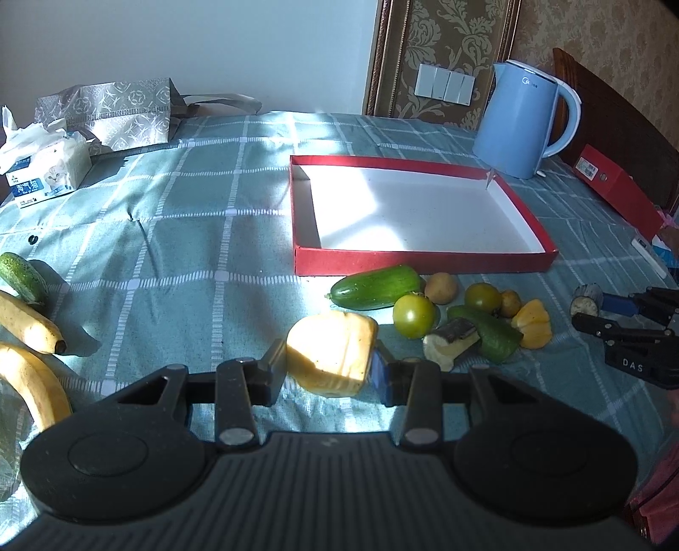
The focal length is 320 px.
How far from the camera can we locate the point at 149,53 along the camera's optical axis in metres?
0.53

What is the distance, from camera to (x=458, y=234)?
14.19 inches

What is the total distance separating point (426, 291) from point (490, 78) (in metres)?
0.78

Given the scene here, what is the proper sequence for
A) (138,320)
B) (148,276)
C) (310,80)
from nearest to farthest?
(138,320) → (148,276) → (310,80)

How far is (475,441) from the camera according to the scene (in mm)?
54

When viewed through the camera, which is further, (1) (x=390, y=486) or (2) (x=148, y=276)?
(2) (x=148, y=276)

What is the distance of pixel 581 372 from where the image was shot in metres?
0.23

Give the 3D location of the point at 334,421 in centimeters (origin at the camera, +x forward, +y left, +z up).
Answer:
(19.3, -0.3, -10.1)

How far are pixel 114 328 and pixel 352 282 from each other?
0.20m

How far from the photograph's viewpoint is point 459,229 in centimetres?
36.8

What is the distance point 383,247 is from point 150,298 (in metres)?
0.23

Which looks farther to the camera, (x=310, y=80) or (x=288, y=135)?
(x=310, y=80)

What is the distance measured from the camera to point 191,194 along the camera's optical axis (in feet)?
1.19

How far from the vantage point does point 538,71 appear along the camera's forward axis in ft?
1.32

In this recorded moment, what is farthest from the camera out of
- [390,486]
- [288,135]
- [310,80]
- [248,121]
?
[310,80]

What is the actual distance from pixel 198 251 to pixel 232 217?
6.3 centimetres

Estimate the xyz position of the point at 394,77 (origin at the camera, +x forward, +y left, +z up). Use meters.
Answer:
(0.658, -0.159, 0.467)

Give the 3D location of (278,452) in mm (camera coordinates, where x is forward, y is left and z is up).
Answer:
(55, 10, -37)

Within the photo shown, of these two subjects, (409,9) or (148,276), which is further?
(409,9)

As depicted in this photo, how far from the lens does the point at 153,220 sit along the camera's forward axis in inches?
12.72

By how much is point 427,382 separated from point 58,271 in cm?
36.3

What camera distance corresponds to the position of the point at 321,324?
5.53 inches

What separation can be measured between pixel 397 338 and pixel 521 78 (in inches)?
21.44
